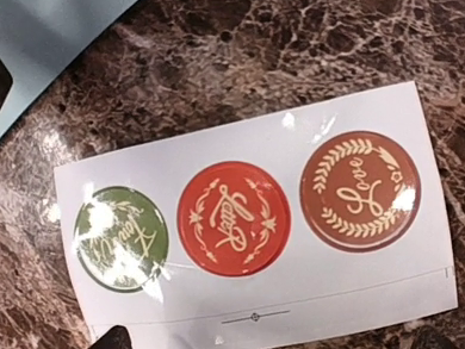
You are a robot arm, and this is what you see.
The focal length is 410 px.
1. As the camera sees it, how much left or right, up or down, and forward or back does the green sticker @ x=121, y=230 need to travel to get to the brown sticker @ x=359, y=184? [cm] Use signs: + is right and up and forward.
(6.9, 1.5, -0.8)
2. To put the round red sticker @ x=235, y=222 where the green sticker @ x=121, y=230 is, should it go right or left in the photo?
left
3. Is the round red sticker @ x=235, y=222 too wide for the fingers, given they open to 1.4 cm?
yes
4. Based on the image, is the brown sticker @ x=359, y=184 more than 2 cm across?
yes
